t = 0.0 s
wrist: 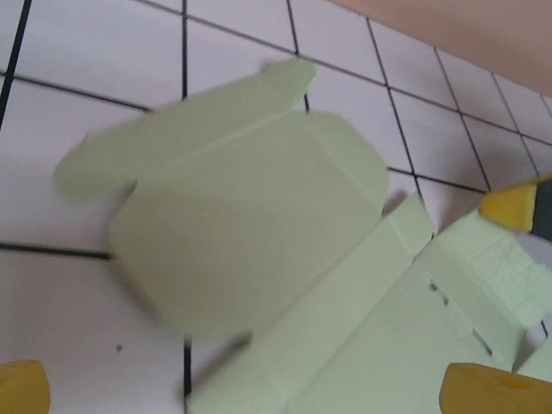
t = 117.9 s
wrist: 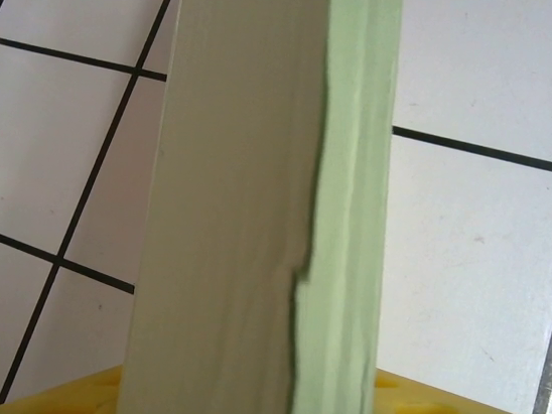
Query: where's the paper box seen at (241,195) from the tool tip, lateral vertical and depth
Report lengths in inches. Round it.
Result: left: 0 inches, up: 2 inches, back: 0 inches
